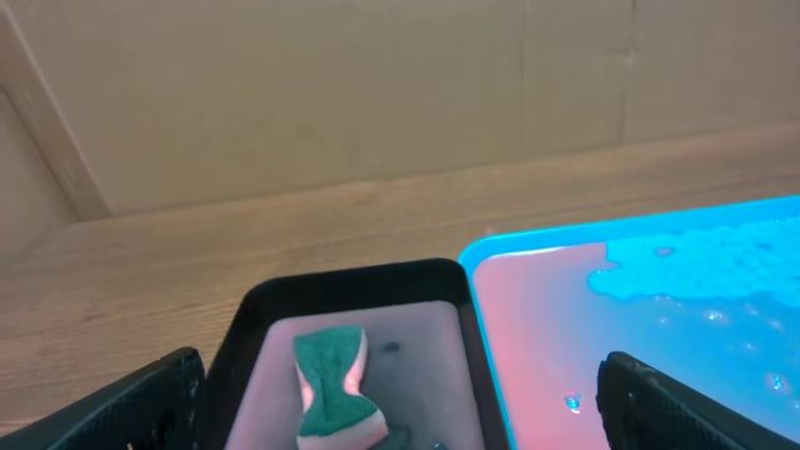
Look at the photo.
Lateral offset, tool tip to the smaller black tray at (250, 311)?
A: left by 12.8 centimeters
B: right by 12.8 centimeters
=> A
how much further does the gripper need to advance to be level with the smaller black tray at (250, 311)
A: 30.3 centimeters
B: 44.5 centimeters
C: 20.6 centimeters
=> C
